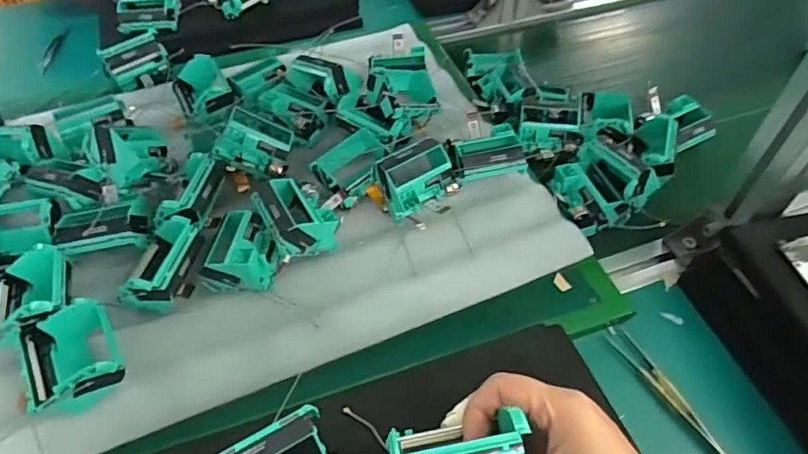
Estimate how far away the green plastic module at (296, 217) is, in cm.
46.7
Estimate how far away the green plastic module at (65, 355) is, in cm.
39.4
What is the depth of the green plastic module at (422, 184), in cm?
49.8
